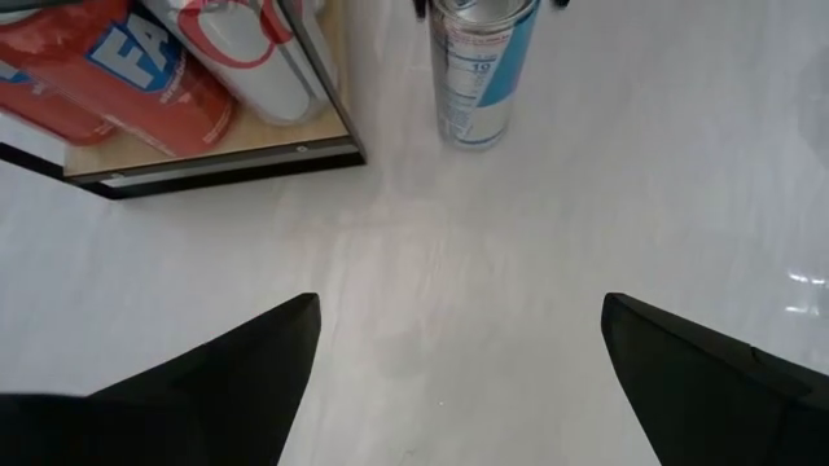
Input: What is the remaining forward travel for the fingers to reach the red canned beverage @ [93, 45]? Give it in cm.
Output: 9 cm.
Input: Euclidean distance, fingertips → the can @ [482, 27]? Give it in cm.
Output: 14 cm.
Input: Looking down from my wrist, is the red canned beverage @ [93, 45] off to my left? Reply YES or NO.
Output: YES.
Input: For alignment with the red canned beverage @ [93, 45], how much vertical motion in the tool frame does the gripper need? Give it in cm.
Output: 7 cm up.
